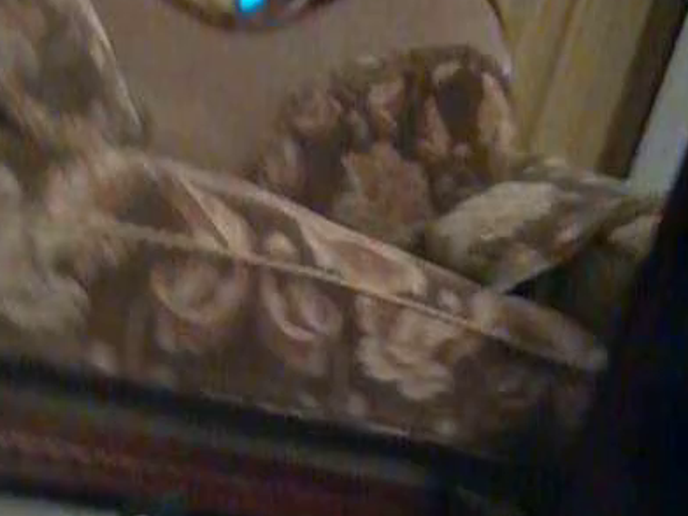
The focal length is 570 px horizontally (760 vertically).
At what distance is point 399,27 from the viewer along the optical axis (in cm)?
185.3

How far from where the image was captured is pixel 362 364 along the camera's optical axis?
0.916 m

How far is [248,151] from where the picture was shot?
1588 mm

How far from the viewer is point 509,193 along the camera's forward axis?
60.12 inches

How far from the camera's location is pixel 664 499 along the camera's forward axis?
0.658 meters

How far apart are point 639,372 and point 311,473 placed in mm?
553

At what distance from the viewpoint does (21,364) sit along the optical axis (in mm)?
795

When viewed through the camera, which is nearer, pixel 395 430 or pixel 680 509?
pixel 680 509

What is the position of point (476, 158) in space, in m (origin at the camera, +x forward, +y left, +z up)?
(1.742, -0.383, 0.216)

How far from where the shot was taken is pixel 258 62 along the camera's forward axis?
1.689 meters

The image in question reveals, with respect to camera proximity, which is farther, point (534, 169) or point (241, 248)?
point (534, 169)

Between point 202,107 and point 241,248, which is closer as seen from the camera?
point 241,248

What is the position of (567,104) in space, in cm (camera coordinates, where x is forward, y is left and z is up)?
(298.5, -109.6, 56.5)

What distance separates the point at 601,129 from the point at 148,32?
7.860ft

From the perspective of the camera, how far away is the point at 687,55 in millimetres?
2859

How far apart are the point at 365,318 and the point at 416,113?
830 millimetres

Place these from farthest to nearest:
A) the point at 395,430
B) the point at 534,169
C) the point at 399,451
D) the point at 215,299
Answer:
the point at 534,169, the point at 399,451, the point at 395,430, the point at 215,299

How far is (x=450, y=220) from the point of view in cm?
154.8

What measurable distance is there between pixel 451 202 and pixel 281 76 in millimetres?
566

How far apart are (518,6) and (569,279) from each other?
1681 millimetres

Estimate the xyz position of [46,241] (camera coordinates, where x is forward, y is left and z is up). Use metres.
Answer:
(0.707, 0.384, 0.017)

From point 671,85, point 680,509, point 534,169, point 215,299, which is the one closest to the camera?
point 680,509

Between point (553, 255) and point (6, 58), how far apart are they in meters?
1.127
